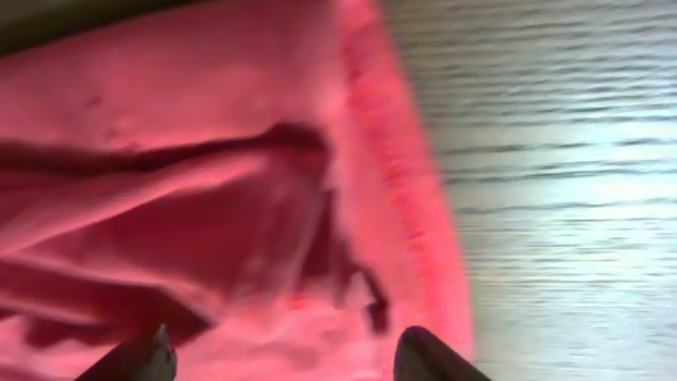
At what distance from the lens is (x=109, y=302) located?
0.526 ft

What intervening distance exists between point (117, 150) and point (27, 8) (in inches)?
1.63

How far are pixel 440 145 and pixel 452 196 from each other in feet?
0.056

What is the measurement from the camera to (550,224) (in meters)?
0.141

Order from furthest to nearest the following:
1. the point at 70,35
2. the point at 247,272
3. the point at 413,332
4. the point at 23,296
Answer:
1. the point at 23,296
2. the point at 247,272
3. the point at 70,35
4. the point at 413,332

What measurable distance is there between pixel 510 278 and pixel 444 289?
0.020 m

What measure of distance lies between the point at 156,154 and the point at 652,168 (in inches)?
4.91

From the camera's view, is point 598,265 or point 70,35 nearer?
point 70,35

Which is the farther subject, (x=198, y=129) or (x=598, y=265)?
(x=598, y=265)

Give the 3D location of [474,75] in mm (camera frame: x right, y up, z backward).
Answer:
(31, 27, -115)

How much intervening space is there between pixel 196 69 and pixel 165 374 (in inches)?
2.65

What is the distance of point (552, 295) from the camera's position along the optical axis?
0.158m

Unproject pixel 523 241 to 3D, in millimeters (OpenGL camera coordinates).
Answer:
(52, -14, -145)

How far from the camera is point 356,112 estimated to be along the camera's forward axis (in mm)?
119

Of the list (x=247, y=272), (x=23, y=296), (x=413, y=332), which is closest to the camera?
(x=413, y=332)

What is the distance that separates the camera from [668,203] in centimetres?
13.3

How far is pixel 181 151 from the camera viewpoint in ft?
0.407

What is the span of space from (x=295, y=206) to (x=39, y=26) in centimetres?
8.0

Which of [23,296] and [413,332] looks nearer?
[413,332]

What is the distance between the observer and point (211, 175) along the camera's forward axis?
12.5 centimetres

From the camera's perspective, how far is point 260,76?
110 mm

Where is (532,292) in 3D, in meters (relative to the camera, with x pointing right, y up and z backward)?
(0.059, -0.031, -0.158)

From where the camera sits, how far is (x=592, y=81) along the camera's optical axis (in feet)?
0.373
